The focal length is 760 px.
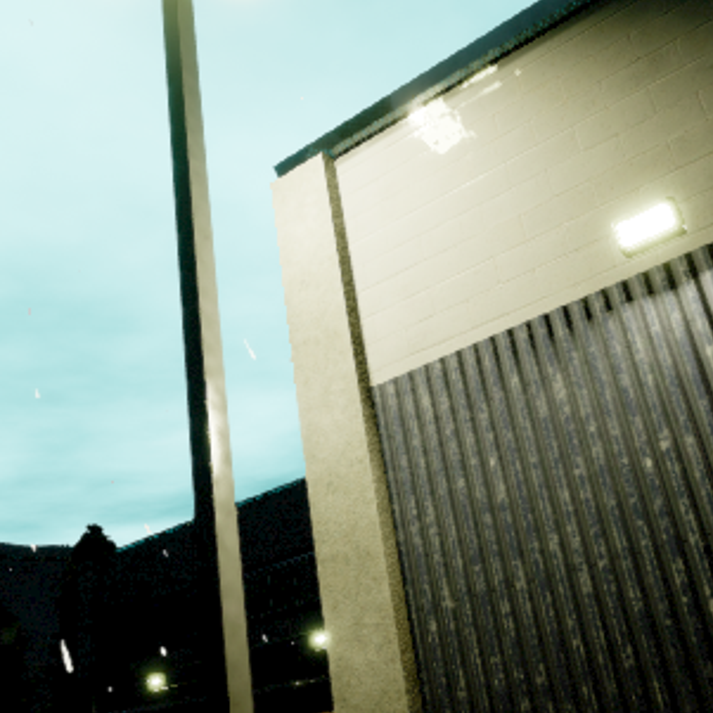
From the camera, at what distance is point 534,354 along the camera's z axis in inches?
230

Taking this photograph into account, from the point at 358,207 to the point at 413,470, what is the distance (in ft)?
8.83

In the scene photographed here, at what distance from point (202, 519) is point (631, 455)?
2911 millimetres

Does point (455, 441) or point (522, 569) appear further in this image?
point (455, 441)

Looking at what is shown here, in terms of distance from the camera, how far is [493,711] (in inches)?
211

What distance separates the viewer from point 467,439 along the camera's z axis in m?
6.04

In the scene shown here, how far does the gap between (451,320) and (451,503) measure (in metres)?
1.54

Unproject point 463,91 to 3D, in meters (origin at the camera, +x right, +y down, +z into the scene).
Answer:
(1.01, -2.45, 6.98)

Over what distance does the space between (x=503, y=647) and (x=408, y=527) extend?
1245 mm

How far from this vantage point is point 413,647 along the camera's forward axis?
19.3 feet

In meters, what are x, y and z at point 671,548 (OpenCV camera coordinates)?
(2.13, 1.29, 4.84)

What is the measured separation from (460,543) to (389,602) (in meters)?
0.72

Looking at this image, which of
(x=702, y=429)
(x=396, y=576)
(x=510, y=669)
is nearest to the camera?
(x=702, y=429)

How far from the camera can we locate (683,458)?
4929 mm

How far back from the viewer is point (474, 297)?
6337mm

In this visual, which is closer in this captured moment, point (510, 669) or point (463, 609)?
point (510, 669)

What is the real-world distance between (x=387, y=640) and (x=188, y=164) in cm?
387

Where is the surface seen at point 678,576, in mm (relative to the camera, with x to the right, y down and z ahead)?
(2147, 1464, 4766)

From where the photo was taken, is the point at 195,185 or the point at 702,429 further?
the point at 195,185

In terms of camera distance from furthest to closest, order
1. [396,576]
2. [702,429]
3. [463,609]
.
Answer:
[396,576], [463,609], [702,429]

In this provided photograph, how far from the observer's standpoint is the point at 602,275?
222 inches

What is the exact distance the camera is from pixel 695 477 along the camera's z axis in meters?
4.85

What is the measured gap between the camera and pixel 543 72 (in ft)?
21.2
